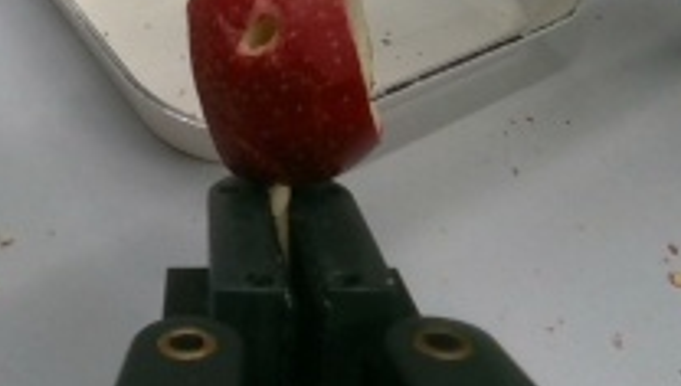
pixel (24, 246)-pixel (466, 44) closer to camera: Pixel (24, 246).
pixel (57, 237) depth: 5 inches.
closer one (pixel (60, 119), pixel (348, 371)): Pixel (348, 371).
